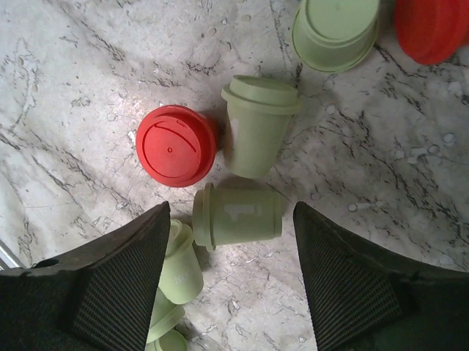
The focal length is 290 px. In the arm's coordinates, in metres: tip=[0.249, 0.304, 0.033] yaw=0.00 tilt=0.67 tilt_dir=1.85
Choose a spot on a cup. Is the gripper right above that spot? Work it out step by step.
Cup: at (229, 216)
Going straight down, the gripper lands at: (225, 211)
Error right in the picture ≈ 0.004 m
Error up in the picture ≈ 0.001 m
Picture right, in the arm's axes = (cos(yaw), sin(yaw)) = (cos(0.00), sin(0.00)) = (1.000, 0.000)
Picture up, in the arm's axes = (-sin(yaw), cos(yaw)) = (0.000, 1.000)
Move = error right × picture right + error up × picture up = 0.004 × (1.000, 0.000) + 0.001 × (0.000, 1.000) = (0.004, 0.001) m
Target = tip + move = (0.249, 0.304) + (0.004, 0.001) = (0.253, 0.305) m
Length of the move = √(0.004² + 0.001²) = 0.004 m
Lined up (within 0.02 m)? 0.004 < 0.02, so yes
